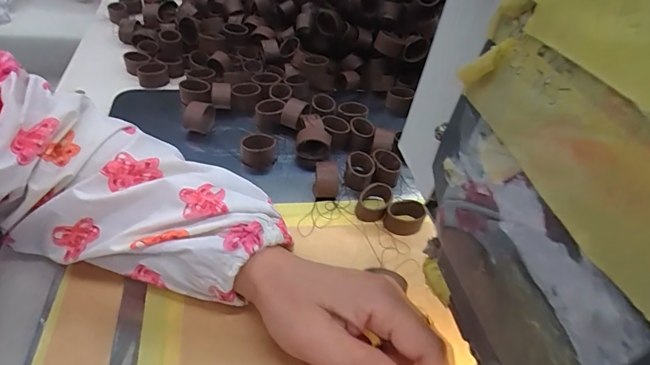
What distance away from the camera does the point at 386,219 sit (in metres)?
0.32

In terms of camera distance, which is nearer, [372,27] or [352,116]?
[352,116]

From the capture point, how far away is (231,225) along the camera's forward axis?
23.4cm

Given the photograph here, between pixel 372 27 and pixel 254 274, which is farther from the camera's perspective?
pixel 372 27

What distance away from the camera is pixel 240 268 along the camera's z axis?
23.0 cm

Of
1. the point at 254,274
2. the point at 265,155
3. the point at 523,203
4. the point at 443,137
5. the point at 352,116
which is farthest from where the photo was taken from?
the point at 352,116

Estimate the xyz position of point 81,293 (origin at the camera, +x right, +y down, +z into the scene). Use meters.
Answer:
(-0.155, 0.071, 0.252)

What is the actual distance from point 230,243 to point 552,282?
168mm

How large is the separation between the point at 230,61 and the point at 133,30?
136mm

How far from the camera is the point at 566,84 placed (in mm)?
96

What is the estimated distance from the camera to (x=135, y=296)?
27.1 cm

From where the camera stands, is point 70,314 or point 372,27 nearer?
point 70,314

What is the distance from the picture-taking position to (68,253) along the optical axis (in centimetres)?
24.3

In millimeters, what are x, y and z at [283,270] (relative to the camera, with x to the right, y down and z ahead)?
(-23, 49, 221)

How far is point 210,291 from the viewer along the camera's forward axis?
23.6cm

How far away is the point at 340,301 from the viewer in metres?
0.20

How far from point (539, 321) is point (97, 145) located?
0.26 metres

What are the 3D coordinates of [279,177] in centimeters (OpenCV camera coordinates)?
(-4.1, -0.5, 36.1)

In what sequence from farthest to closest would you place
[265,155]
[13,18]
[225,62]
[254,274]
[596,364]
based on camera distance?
[13,18], [225,62], [265,155], [254,274], [596,364]

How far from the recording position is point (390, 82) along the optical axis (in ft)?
1.52

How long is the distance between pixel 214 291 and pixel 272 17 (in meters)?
0.38

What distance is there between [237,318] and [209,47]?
0.33 metres

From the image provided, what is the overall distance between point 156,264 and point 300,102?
8.43 inches
